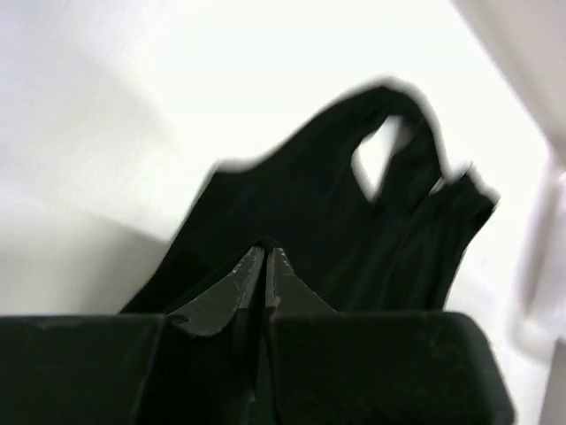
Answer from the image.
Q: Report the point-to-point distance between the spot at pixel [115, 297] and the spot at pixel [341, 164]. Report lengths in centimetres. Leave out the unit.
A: 21.3
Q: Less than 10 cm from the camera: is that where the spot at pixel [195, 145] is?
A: No.
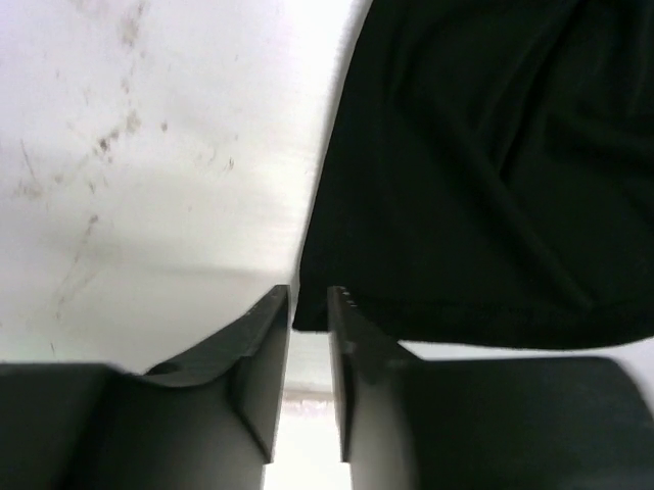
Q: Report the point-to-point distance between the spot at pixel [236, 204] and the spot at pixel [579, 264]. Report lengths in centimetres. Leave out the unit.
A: 18.7
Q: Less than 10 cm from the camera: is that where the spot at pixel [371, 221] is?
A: No.
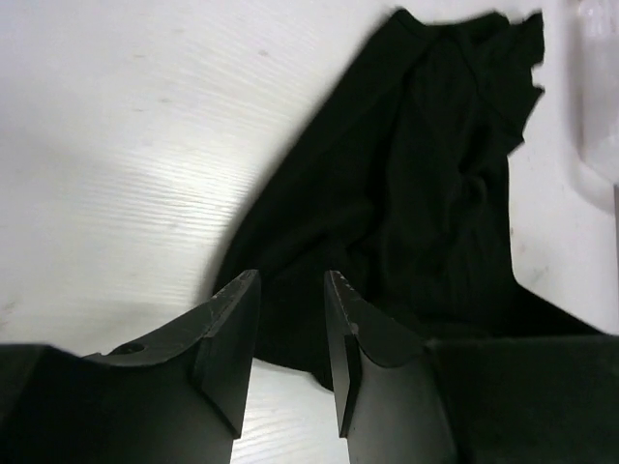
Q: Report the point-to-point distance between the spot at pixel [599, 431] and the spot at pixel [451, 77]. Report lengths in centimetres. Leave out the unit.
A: 37.1
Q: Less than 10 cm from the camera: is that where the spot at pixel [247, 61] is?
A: No.
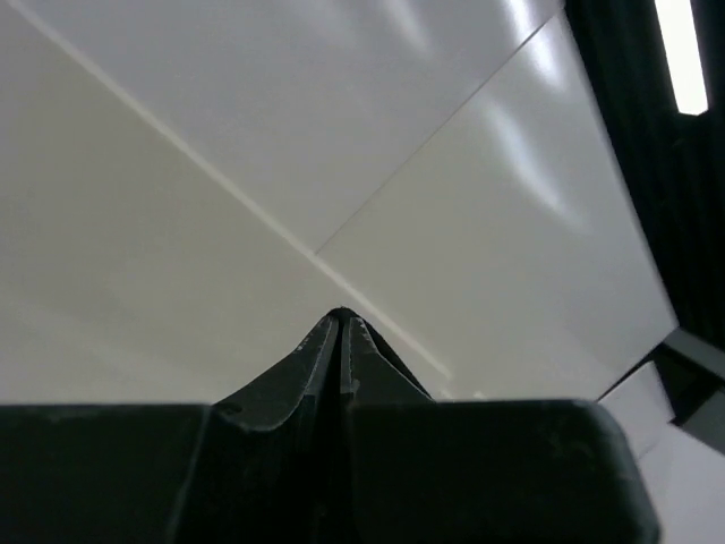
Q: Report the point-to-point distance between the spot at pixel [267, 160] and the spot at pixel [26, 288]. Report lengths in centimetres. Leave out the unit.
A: 40.8
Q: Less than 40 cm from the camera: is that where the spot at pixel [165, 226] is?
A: No.
